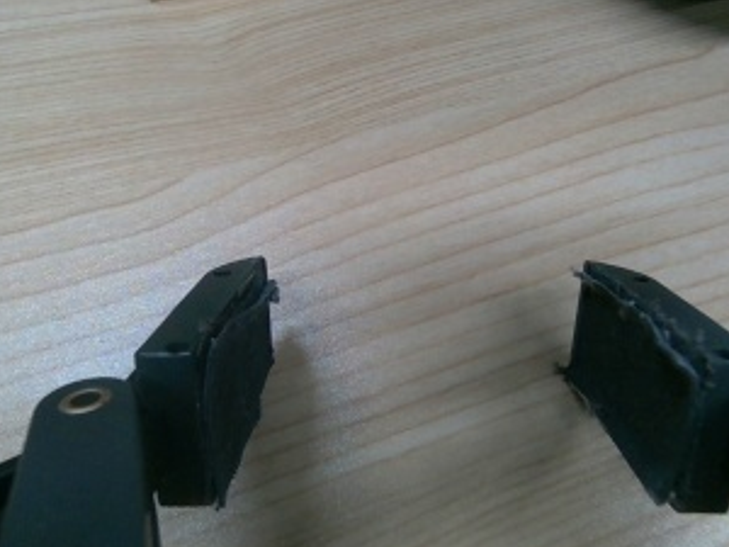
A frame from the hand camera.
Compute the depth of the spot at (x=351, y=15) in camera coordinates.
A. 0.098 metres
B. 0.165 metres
B
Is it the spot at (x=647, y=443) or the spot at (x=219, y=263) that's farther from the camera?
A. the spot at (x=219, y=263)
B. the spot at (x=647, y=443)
A
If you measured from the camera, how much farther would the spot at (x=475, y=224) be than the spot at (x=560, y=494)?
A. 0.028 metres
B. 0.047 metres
A
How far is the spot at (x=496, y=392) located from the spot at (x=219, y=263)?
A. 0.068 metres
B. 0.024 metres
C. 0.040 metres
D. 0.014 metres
A
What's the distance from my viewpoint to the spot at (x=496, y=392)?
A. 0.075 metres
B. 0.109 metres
B
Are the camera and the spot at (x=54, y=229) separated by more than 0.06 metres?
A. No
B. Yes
B
